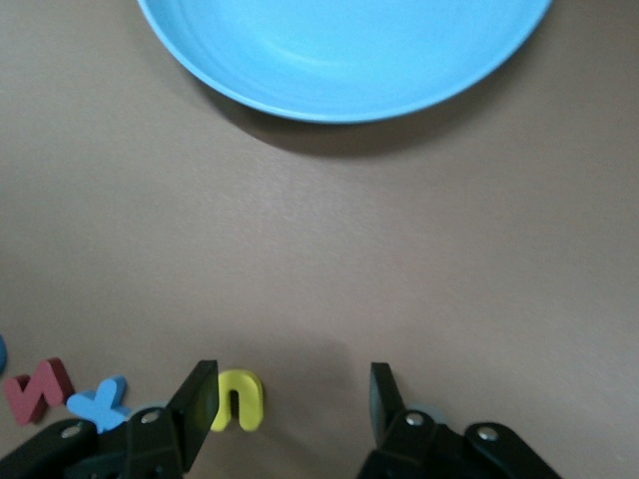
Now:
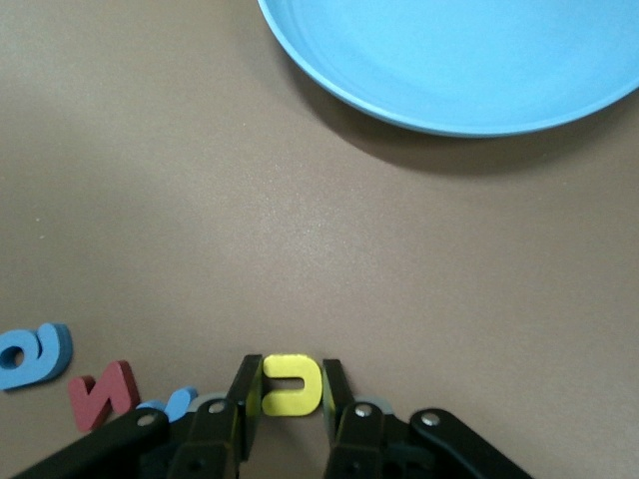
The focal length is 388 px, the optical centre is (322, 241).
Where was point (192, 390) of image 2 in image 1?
[119, 379]
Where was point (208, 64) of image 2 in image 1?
[107, 64]
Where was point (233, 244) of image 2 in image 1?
[146, 241]
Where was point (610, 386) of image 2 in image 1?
[488, 339]
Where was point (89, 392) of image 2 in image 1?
[23, 390]
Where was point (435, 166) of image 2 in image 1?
[330, 150]
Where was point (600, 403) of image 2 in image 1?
[480, 354]
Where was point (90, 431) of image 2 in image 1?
[29, 424]
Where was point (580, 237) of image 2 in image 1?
[464, 207]
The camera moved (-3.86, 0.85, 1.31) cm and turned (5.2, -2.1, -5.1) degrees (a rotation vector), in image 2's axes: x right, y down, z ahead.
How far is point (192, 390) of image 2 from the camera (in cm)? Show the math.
In image 1: (119, 379)
Lens distortion: small
Corrected for the turn = (119, 379) rotated by (-5.2, 2.1, 5.1) degrees = (117, 398)
Disparity in x = 117 - 192 = -75 px
Pixels from centre = 117 - 322 = -205 px
Depth = (focal length * move right - pixels from centre * move ahead) / disparity = (388 * (-3.86) - (-205) * 1.31) / (-75) = (-1497.68 - (-268.55)) / (-75) = -1229.13 / (-75) = 16.4 cm
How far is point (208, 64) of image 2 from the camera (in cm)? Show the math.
In image 1: (107, 64)
Lens distortion: small
Corrected for the turn = (107, 64) rotated by (-5.2, 2.1, 5.1) degrees = (147, 91)
Disparity in x = 147 - 208 = -61 px
Pixels from centre = 147 - 322 = -175 px
Depth = (focal length * move right - pixels from centre * move ahead) / disparity = (388 * (-3.86) - (-175) * 1.31) / (-61) = (-1497.68 - (-229.25)) / (-61) = -1268.43 / (-61) = 20.8 cm
